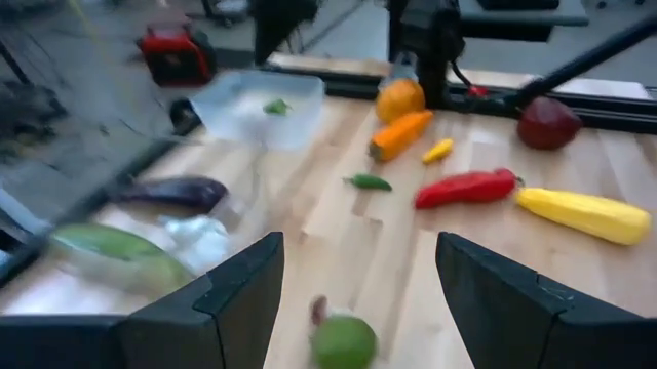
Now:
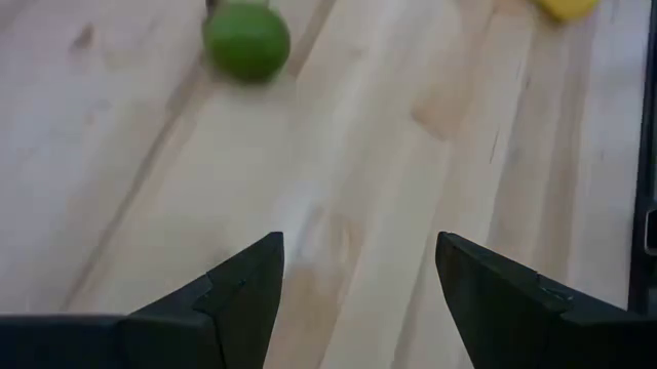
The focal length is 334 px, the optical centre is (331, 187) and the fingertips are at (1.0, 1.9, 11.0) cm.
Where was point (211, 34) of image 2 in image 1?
[317, 348]
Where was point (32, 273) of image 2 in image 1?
out of view
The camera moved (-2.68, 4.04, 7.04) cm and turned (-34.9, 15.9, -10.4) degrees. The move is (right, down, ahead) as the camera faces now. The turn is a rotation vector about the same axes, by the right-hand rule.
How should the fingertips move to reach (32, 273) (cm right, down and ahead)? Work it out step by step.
Same point in image 1: out of view, so can't triangulate
Estimated depth ≈ 17.1 cm
Right of the camera ≈ -15.6 cm
Down from the camera ≈ 4.5 cm
From the fingertips = (right, down, depth) - fingertips = (-15.6, 4.5, 17.1) - (1.0, 1.9, 11.0) = (-16.6, 2.6, 6.1) cm
Between the fingers? no
